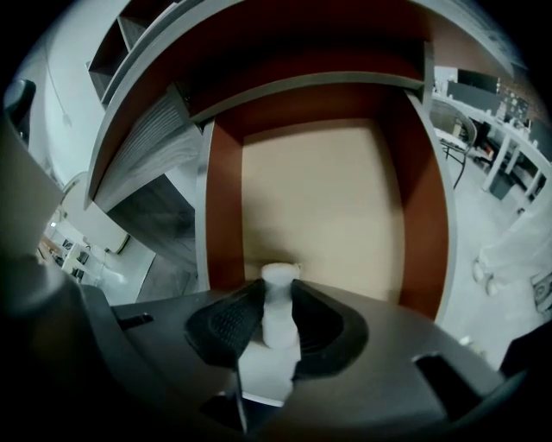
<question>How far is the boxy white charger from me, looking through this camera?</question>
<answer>not visible</answer>
<question>Find the small white bottle. Give the pixel, then the depth in millimetres.</question>
<answer>(279,325), 109 millimetres</answer>
